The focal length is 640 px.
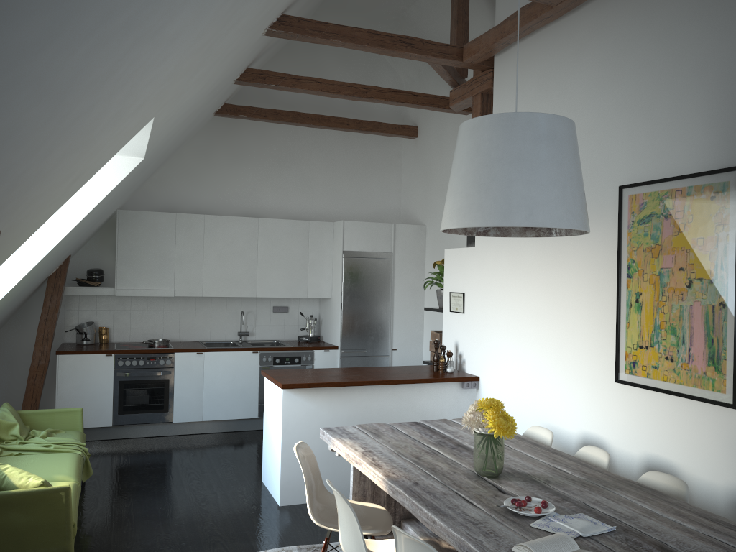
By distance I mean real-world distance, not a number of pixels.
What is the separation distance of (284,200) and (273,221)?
60cm

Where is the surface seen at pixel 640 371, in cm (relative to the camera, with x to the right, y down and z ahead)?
(156, 55, 365)

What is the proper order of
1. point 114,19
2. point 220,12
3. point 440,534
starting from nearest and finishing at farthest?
1. point 114,19
2. point 440,534
3. point 220,12

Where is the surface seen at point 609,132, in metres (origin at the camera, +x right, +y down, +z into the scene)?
(1.50, -0.89, 3.96)

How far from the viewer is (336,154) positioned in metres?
8.06

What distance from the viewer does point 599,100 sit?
406 centimetres

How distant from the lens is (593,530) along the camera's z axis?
7.83ft

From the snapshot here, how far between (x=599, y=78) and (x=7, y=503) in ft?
13.6

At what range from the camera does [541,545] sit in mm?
2169

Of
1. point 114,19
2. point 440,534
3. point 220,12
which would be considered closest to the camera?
point 114,19

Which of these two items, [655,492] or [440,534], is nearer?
[440,534]

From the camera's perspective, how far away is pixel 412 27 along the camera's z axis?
24.3 ft

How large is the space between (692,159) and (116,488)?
4666 mm

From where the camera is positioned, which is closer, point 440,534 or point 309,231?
point 440,534

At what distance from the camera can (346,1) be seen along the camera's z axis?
7.04 metres

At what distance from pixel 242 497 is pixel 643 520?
10.6 ft

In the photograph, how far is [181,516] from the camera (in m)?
4.49

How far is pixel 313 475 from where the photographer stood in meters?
3.56

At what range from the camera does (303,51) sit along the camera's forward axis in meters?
7.90

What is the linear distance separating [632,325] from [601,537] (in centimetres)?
167

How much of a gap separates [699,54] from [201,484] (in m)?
4.59

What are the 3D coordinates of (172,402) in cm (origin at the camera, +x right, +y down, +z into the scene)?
(-203, 132, 665)

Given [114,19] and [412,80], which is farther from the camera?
[412,80]
